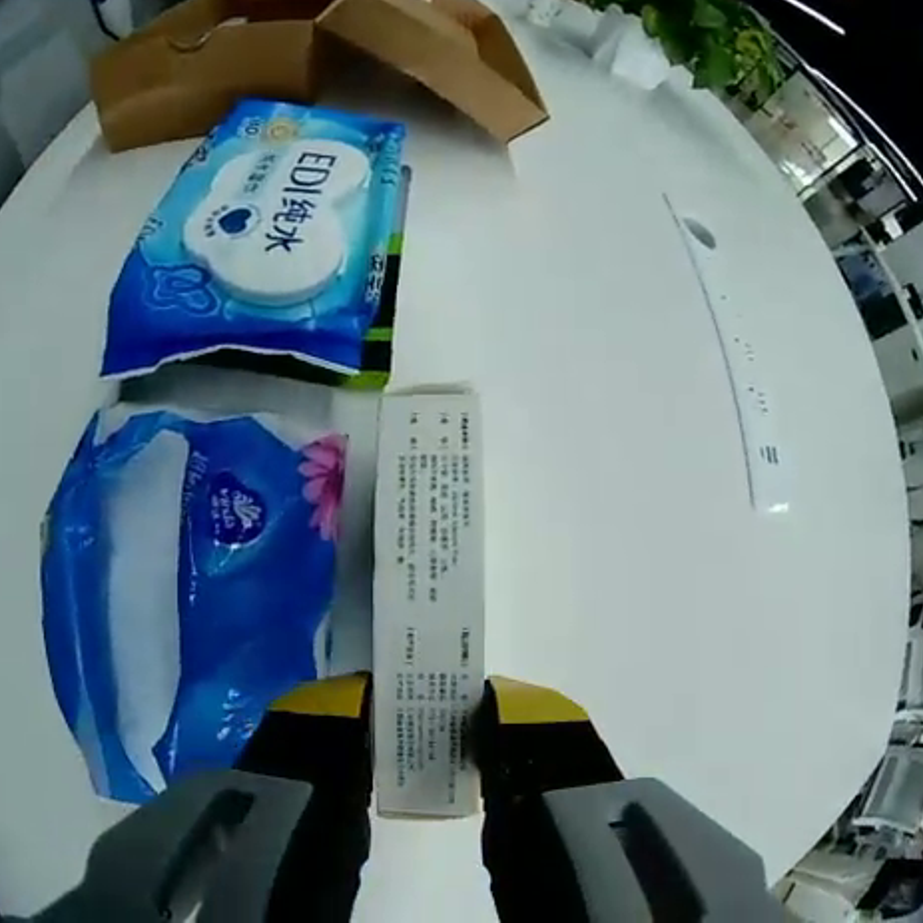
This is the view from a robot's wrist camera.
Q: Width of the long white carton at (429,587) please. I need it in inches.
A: 1.1 in.
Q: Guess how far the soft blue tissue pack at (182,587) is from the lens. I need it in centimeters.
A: 8.4 cm.
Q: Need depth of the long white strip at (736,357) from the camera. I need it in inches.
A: 9.7 in.
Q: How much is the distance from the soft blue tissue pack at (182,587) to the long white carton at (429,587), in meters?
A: 0.060 m.
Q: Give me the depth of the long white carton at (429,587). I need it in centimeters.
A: 10.2 cm.
